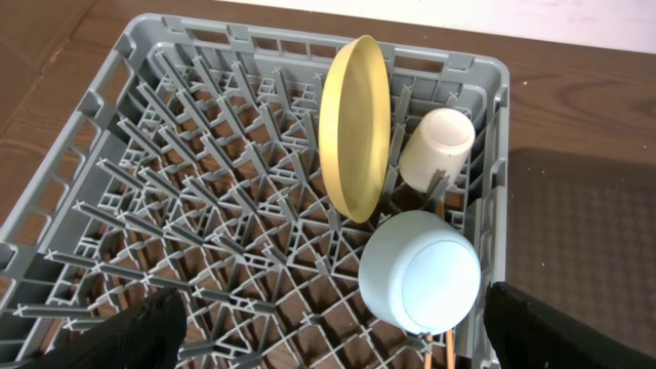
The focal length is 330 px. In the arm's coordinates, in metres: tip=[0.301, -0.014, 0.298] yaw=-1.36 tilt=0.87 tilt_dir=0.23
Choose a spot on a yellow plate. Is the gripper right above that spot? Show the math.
Yellow plate: pixel (354, 116)
Going straight down, the gripper lands at: (333, 324)
Gap right in the picture ≈ 0.021 m
Gap up in the picture ≈ 0.213 m
Picture right, in the arm's axes = (cos(yaw), sin(yaw)) = (cos(-1.36), sin(-1.36)) = (0.209, -0.978)
Picture up, in the arm's axes = (-sin(yaw), cos(yaw)) = (0.978, 0.209)
Move = gap right · picture right + gap up · picture up = 0.021 · (0.209, -0.978) + 0.213 · (0.978, 0.209) = (0.213, 0.024) m
Target = tip + move = (0.301, -0.014) + (0.213, 0.024) = (0.514, 0.010) m
Length of the move = √(0.213² + 0.024²) = 0.214 m
Lined up (within 0.02 m)? 0.214 ≥ 0.02, so no
